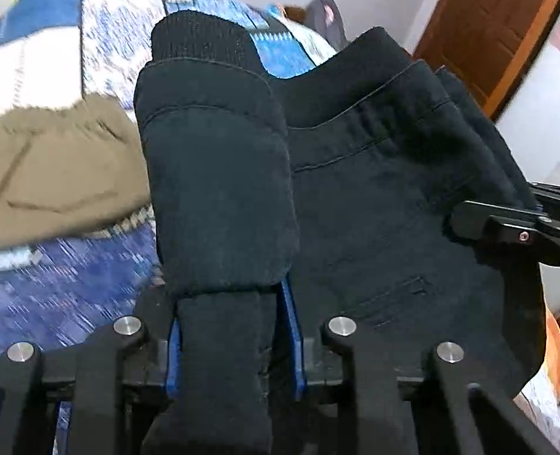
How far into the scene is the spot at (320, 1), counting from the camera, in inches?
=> approx. 61.6 in
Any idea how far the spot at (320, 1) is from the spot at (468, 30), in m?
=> approx. 0.982 m
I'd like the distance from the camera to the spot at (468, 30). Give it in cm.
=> approx. 173.2 cm
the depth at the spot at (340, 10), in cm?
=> approx. 174.5 cm
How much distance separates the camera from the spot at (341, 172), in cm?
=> approx. 15.8 cm
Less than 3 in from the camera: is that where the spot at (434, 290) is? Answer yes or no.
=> no
